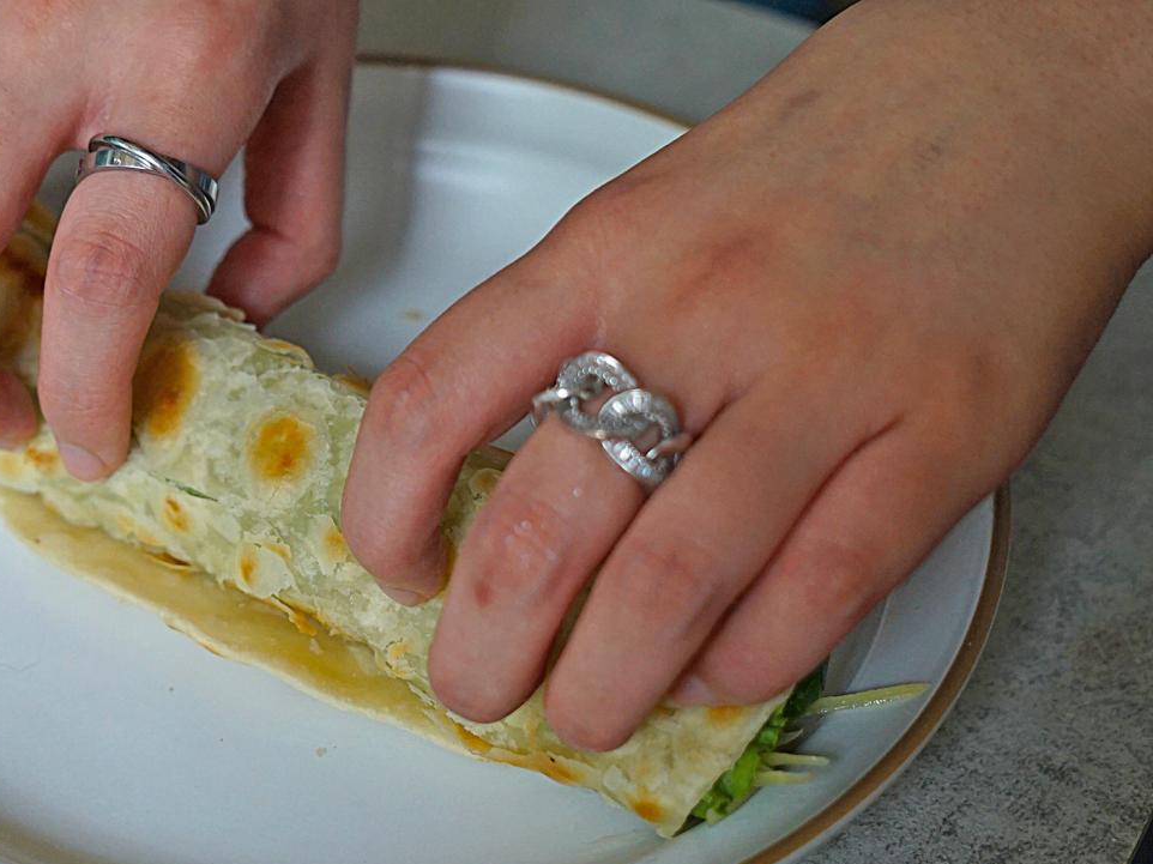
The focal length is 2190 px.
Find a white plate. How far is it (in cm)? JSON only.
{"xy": [138, 719], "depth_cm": 41.3}
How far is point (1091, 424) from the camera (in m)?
0.47
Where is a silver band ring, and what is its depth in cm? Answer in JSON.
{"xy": [616, 416], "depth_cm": 33.5}
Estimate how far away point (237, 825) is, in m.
0.39
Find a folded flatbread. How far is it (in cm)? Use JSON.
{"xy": [275, 533], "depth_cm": 42.3}
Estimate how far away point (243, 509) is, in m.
0.42
